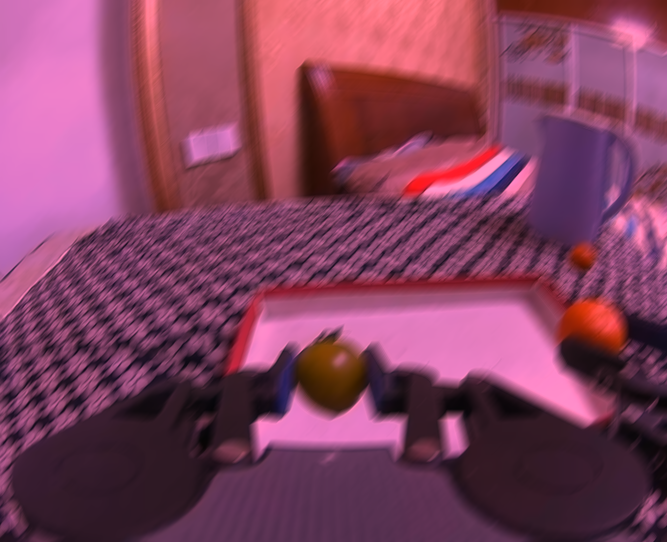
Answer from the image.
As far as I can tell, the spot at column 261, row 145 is 103.9 centimetres from the camera.
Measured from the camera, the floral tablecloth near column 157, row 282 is 40.3 centimetres away.
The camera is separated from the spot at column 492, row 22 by 222.7 centimetres.
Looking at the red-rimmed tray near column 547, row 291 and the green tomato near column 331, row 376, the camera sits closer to the green tomato.
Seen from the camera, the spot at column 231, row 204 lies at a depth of 103.9 centimetres.
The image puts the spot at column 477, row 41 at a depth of 206.8 centimetres.
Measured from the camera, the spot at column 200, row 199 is 94.8 centimetres away.
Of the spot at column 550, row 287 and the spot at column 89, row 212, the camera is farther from the spot at column 89, row 212.
